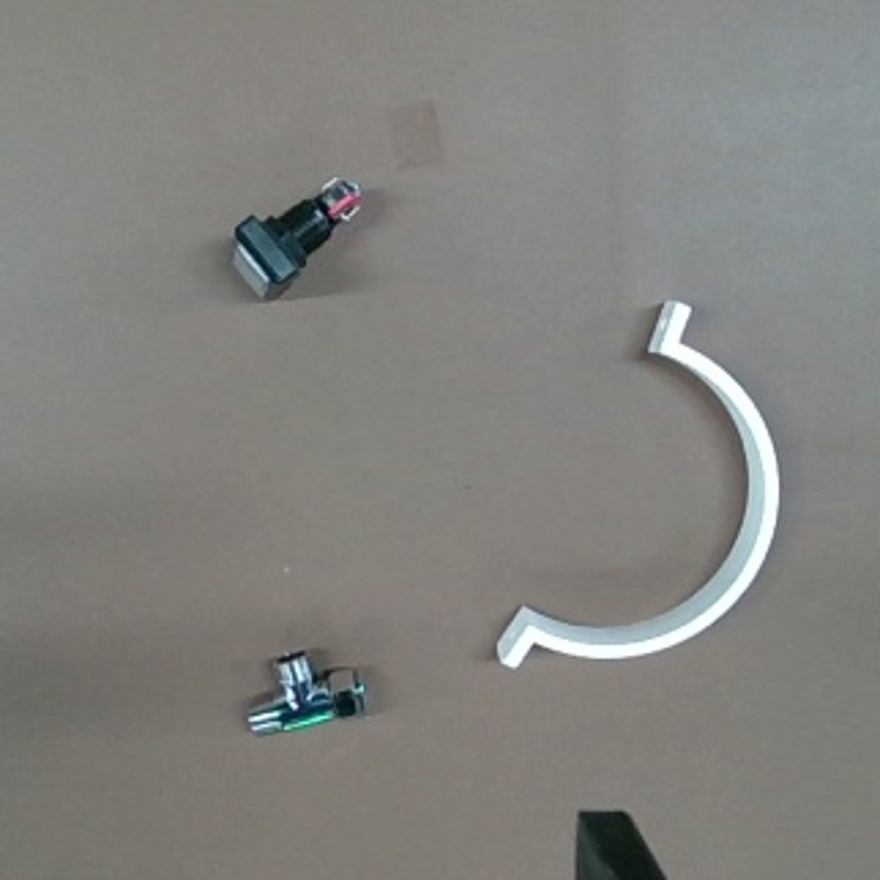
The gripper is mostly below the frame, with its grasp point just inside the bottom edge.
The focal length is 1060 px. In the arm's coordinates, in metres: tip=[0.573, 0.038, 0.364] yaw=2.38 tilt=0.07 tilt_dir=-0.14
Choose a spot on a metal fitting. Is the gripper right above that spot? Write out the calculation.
Metal fitting: at (332, 695)
Spot straight below the gripper: (357, 469)
Error right in the picture ≈ -0.014 m
Error up in the picture ≈ -0.114 m
Picture right, in the arm's axes = (cos(yaw), sin(yaw)) = (cos(2.38), sin(2.38)) = (-0.724, 0.690)
Picture up, in the arm's axes = (-sin(yaw), cos(yaw)) = (-0.690, -0.724)
Move = error right * picture right + error up * picture up = -0.014 * (-0.724, 0.690) + (-0.114) * (-0.690, -0.724) = (0.089, 0.073) m
New position = tip + move = (0.573, 0.038) + (0.089, 0.073) = (0.662, 0.111) m
Length of the move = sqrt(0.089^2 + 0.073^2) = 0.115 m
Lined up (within 0.02 m)? 0.115 >= 0.02, so no
